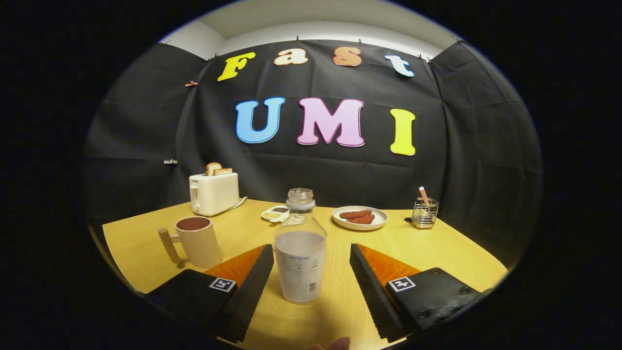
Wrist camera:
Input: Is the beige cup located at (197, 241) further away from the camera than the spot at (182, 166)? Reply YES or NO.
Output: NO.
